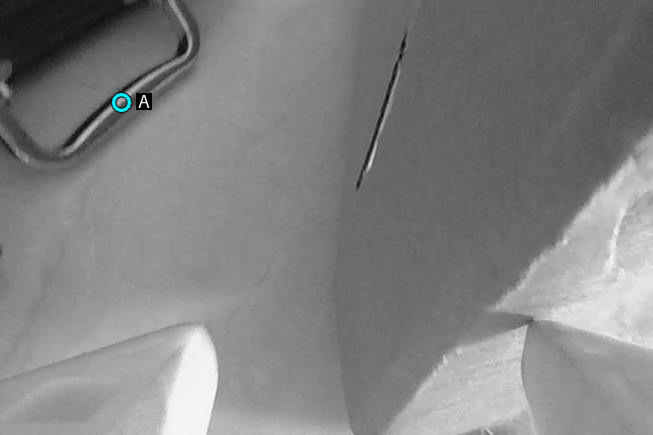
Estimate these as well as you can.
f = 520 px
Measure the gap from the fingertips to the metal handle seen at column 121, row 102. Approx. 0.174 m
